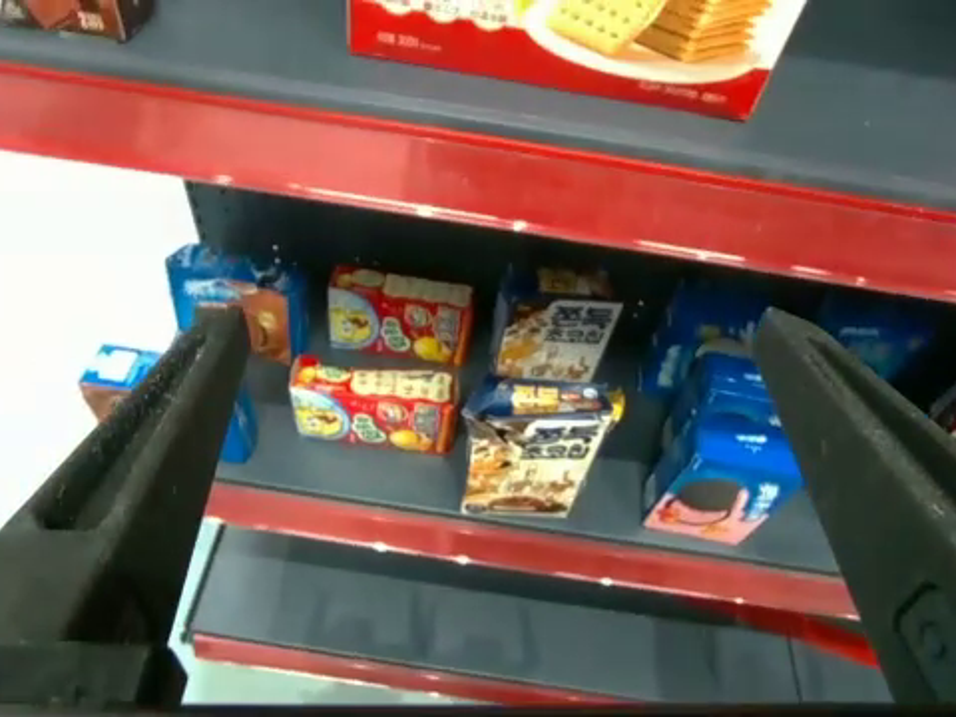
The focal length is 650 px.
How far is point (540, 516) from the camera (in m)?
0.579
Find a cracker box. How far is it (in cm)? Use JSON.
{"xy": [670, 52], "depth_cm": 27.7}
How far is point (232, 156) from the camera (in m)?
0.257
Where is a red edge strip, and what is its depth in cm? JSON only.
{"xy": [214, 648], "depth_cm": 82.3}
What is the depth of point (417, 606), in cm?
87.4
